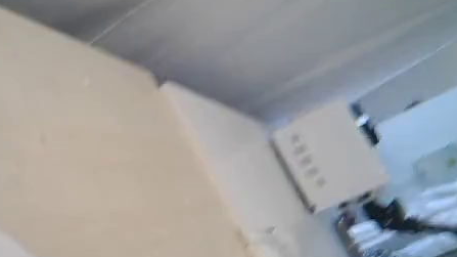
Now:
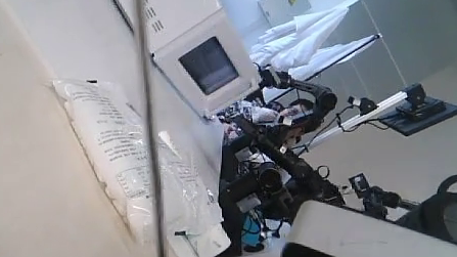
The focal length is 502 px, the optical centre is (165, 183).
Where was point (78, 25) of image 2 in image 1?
[254, 178]
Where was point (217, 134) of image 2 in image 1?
out of view
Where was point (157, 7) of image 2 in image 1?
[321, 168]
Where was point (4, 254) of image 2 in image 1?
out of view
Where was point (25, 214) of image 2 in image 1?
out of view
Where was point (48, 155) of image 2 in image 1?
out of view
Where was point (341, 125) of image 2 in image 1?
out of view
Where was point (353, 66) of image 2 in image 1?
out of view
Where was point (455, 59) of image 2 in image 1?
out of view
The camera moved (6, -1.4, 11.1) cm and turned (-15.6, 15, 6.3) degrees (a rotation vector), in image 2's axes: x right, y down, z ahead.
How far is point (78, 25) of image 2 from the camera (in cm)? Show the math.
In image 1: (254, 178)
Lens distortion: small
Without the rotation = (254, 178) rotated by (15.6, -15, -6.3) degrees = (113, 35)
Shift in x = 113 - 78 = 35 px
Pixels from centre = 113 - 165 = -52 px
Depth = (focal length * move right - pixels from centre * move ahead) / shift = (502 * 6 - (-52) * 11.1) / 35 = (3012 - (-577.2)) / 35 = 3589.2 / 35 = 102.5 cm
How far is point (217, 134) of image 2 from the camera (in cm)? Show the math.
In image 1: out of view, so can't triangulate
Depth by eye ~ 194.0 cm
